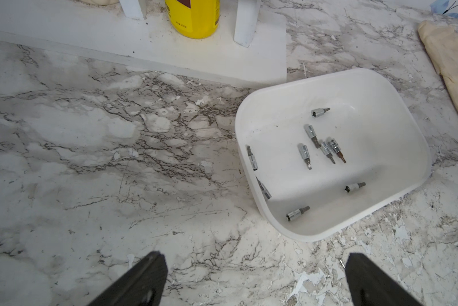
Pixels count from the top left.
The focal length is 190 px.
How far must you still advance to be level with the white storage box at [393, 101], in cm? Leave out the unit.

22.0

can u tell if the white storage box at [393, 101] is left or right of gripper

right

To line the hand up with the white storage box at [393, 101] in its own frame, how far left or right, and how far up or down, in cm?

20.3 right, 2.3 up

